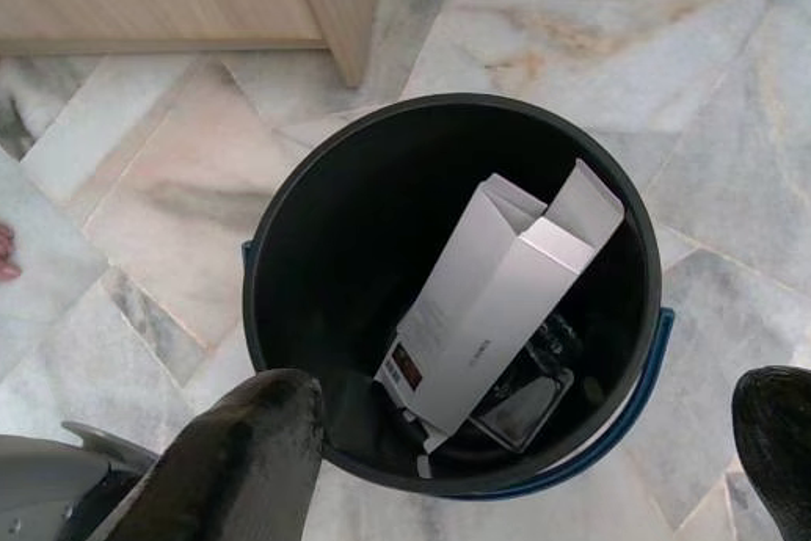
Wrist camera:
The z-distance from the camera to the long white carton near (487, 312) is 53.8 cm.
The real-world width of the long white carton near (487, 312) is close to 10.4 cm.
